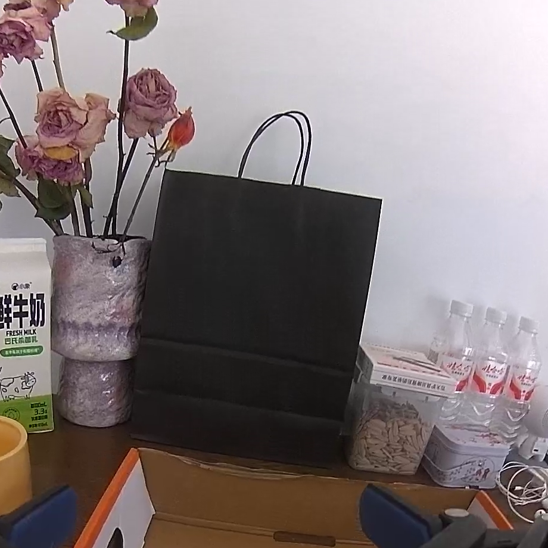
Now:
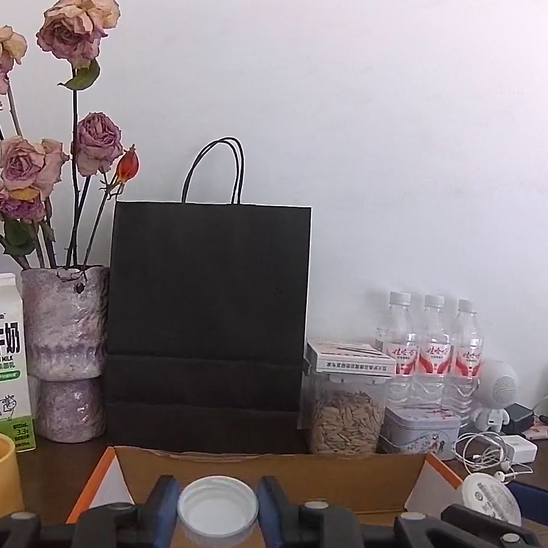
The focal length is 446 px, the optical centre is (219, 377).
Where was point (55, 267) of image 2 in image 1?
[91, 236]
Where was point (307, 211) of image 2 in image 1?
[377, 202]
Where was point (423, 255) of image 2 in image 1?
[489, 265]
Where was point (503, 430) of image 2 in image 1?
[546, 461]
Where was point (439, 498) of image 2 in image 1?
hidden
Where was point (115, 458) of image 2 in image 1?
[138, 462]
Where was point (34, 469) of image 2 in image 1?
[51, 452]
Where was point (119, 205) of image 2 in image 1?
[168, 173]
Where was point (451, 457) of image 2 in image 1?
[492, 486]
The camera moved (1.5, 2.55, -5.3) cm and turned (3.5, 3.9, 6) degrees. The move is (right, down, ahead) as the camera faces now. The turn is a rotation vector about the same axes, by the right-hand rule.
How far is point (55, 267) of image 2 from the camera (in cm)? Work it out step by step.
In image 1: (91, 236)
Lens distortion: too large to triangulate
Depth: about 53.7 cm
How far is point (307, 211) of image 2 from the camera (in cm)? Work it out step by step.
In image 1: (377, 202)
Lens distortion: too large to triangulate
Depth: about 51.2 cm
